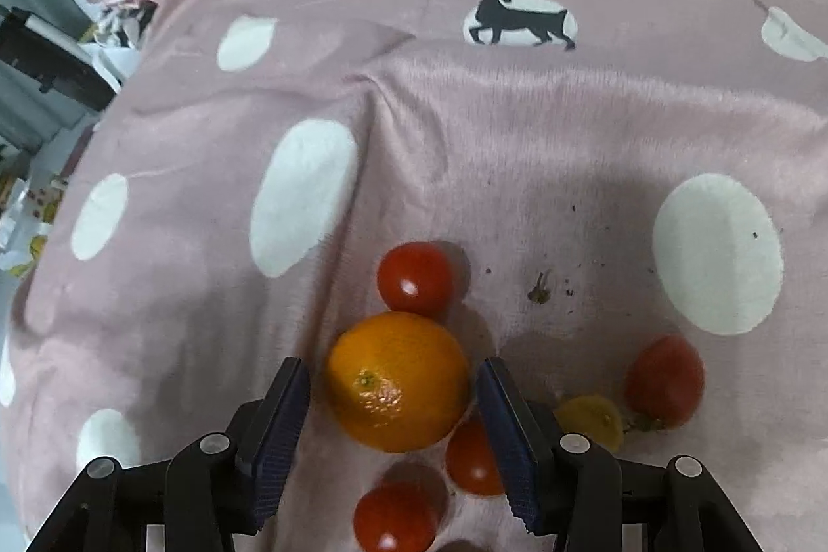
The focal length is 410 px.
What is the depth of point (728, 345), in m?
0.111
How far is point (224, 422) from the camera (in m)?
0.151
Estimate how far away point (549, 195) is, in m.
0.157
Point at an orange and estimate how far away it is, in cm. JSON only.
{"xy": [398, 381], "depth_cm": 10.7}
